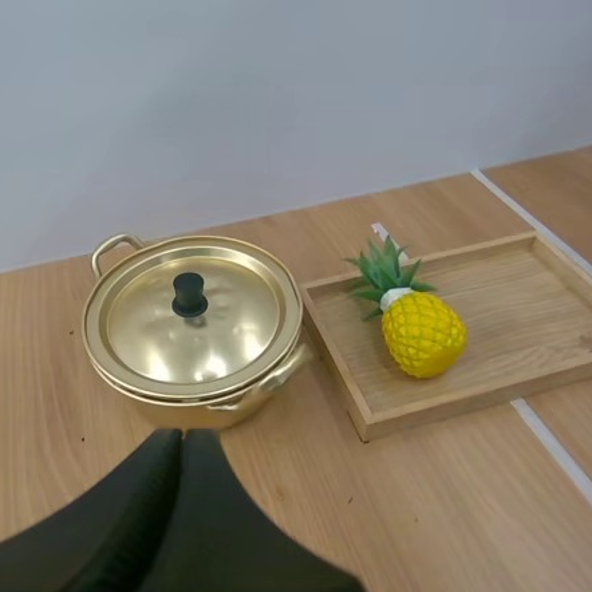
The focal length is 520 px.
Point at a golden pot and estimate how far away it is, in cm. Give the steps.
Location: (193, 335)
Opposite edges: (82, 330), (300, 333)
Apparent size = sqrt((300 - 82)^2 + (333 - 330)^2) = 218 px
Real size ≈ 16.5 cm
Distance = focal length * real size / apparent size = 520 * 16.5 / 218 = 39.4 cm
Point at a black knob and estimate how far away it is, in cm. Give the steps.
Location: (190, 293)
Opposite edges: (189, 317), (192, 272)
Apparent size = sqrt((192 - 189)^2 + (317 - 272)^2) = 45 px
Real size ≈ 3.4 cm
Distance = focal length * real size / apparent size = 520 * 3.4 / 45 = 39.3 cm
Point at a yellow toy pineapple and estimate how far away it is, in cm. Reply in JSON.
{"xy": [418, 327], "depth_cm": 39.4}
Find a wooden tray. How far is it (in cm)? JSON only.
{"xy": [532, 315], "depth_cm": 46.7}
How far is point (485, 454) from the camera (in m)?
0.386
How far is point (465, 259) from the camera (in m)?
0.517
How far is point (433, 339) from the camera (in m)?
0.387
